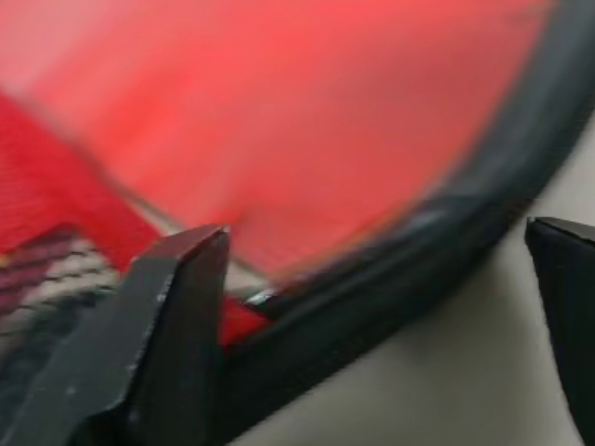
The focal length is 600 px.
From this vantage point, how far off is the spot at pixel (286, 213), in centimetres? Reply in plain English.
The camera sees the spot at pixel (286, 213) at a depth of 10.5cm.
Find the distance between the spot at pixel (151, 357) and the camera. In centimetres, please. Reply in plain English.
The estimated depth of the spot at pixel (151, 357) from the camera is 6.6cm.
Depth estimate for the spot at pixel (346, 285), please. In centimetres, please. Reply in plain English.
The distance between the lens and the spot at pixel (346, 285) is 9.5cm.
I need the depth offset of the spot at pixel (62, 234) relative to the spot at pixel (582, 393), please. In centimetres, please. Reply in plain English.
In this image, the spot at pixel (62, 234) is behind the spot at pixel (582, 393) by roughly 2.6cm.
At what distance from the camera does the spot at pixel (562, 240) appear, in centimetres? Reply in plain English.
The depth at the spot at pixel (562, 240) is 8.9cm.
